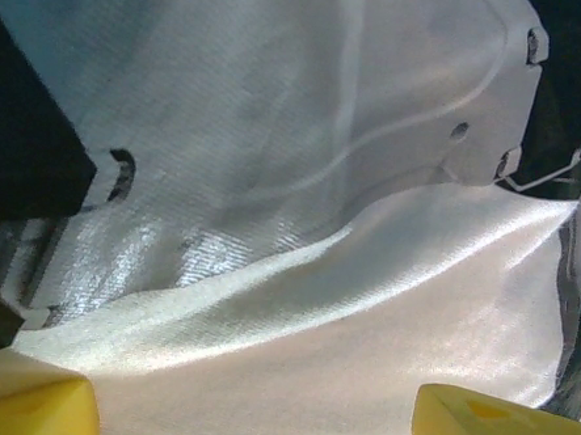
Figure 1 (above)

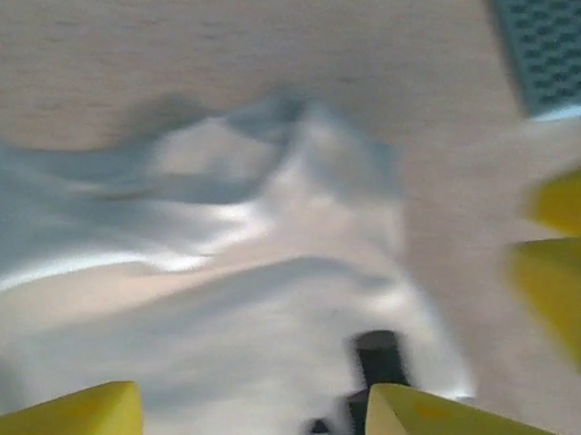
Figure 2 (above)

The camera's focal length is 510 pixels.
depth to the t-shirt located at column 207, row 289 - 0.201 m
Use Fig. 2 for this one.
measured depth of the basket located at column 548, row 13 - 0.473 m
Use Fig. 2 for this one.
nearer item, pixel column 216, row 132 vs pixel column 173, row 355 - Pixel column 173, row 355
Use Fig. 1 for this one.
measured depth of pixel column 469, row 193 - 0.102 m
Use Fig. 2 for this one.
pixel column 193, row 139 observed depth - 0.237 m
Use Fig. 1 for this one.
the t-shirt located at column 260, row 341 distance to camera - 0.098 m
